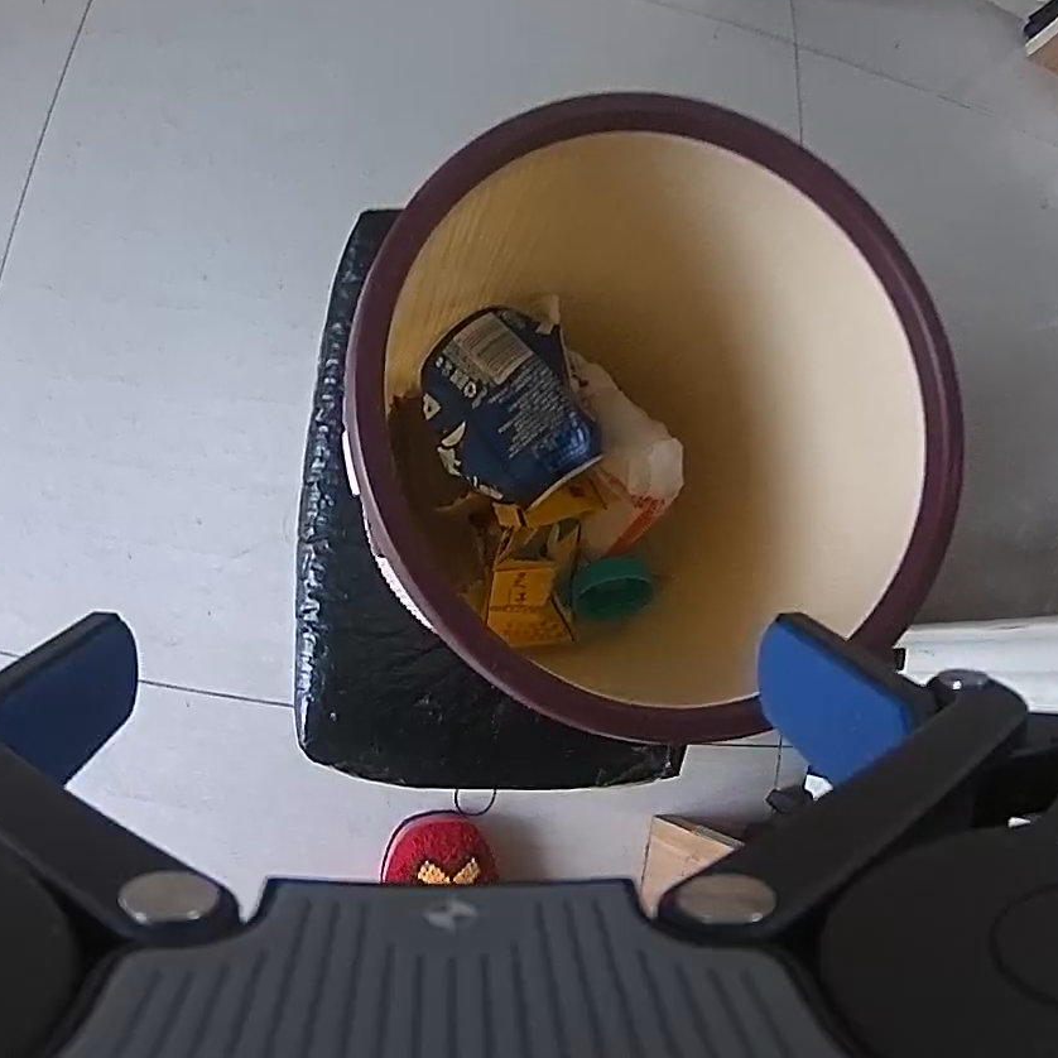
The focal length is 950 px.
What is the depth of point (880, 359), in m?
0.378
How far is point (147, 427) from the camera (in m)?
0.779
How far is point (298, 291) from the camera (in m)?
0.831
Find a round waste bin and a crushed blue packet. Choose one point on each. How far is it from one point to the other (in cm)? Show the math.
Round waste bin: at (712, 265), depth ≈ 44.1 cm
Crushed blue packet: at (501, 408), depth ≈ 48.3 cm
Difference in the image plane ≈ 12.2 cm
Depth difference = 48.3 - 44.1 = 4.2 cm
Straight-line distance = √(difference in the image plane² + depth difference²) = √(12.2² + 4.2²) = 12.9 cm
